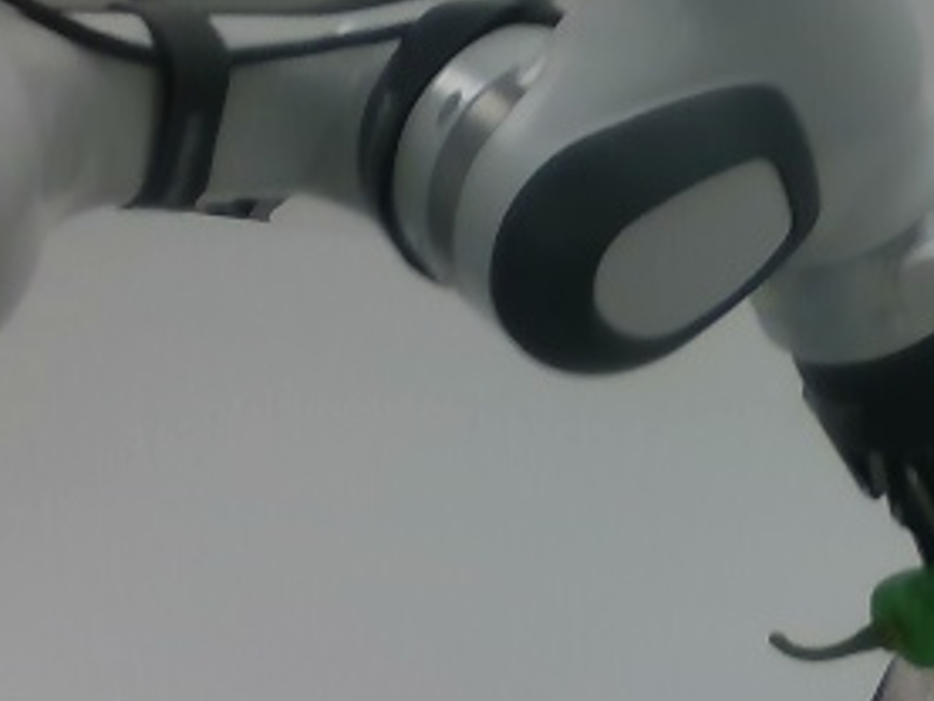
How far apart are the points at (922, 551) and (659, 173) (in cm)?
30.0
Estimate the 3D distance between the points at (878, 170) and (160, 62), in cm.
23.1
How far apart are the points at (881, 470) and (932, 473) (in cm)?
3.1
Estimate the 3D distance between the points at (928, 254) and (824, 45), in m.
0.090
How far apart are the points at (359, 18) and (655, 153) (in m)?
0.140
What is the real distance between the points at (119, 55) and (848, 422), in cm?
28.8
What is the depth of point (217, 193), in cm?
67.6
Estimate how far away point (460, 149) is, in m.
0.636
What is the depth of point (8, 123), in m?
0.525
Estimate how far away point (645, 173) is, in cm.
61.3
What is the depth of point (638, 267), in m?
0.623
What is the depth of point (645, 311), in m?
0.633
